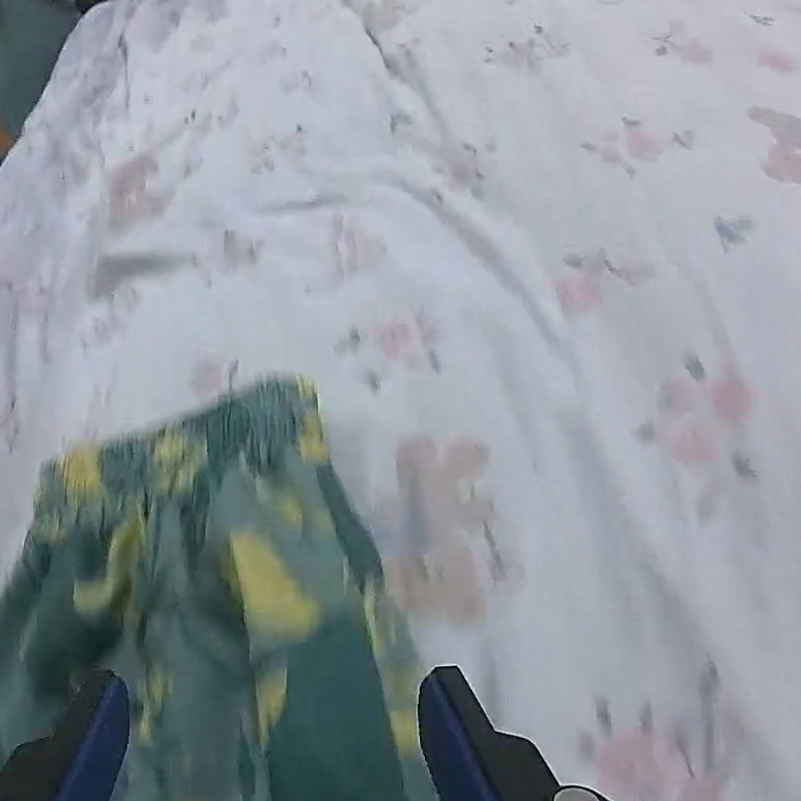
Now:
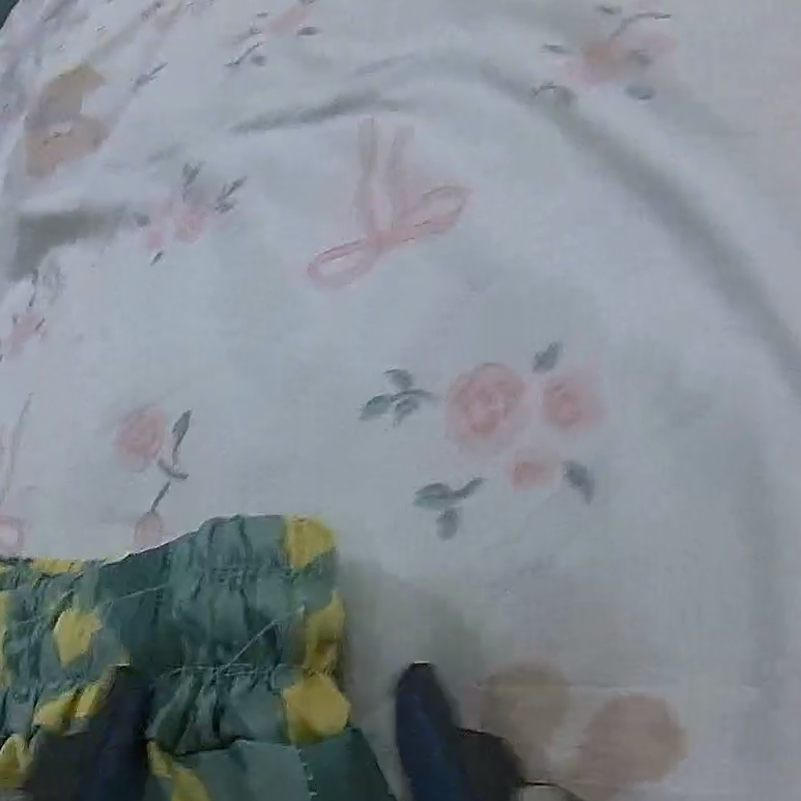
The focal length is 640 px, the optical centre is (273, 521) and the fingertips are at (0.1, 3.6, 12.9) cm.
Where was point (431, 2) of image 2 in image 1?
[377, 139]
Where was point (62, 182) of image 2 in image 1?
[136, 236]
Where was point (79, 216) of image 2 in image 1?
[150, 258]
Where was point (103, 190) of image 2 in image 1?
[167, 242]
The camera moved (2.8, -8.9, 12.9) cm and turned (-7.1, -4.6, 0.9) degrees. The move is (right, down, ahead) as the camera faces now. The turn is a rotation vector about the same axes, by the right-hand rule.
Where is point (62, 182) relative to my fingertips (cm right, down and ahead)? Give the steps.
Same point in image 1: (136, 236)
Lens distortion: too large to triangulate
Estimated depth ≈ 25.5 cm
Right of the camera ≈ -9.8 cm
Down from the camera ≈ -15.7 cm
From the fingertips = (right, down, depth) - fingertips = (-9.8, -15.7, 25.5) - (0.1, 3.6, 12.9) = (-9.9, -19.3, 12.6) cm
Between the fingers? no
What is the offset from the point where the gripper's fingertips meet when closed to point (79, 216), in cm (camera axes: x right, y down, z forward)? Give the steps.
Same point in image 1: (150, 258)
Lens distortion: large, but it has little effect on this depth
Corrected for the turn = (150, 258) rotated by (7.1, 4.6, -0.9) degrees = (192, 166)
Disparity in x = 192 - 79 = 113 px
Pixels from centre = 192 - 273 = -81 px
Depth = (focal length · move right - pixels from centre · move ahead) / disparity = (640 · 2.8 - (-81) · 12.9) / 113 = (1792 - (-1044.9)) / 113 = 2836.9 / 113 = 25.1 cm
Right of the camera ≈ -8.6 cm
Down from the camera ≈ -13.6 cm
From the fingertips = (right, down, depth) - fingertips = (-8.6, -13.6, 25.1) - (0.1, 3.6, 12.9) = (-8.7, -17.2, 12.2) cm
Between the fingers? no
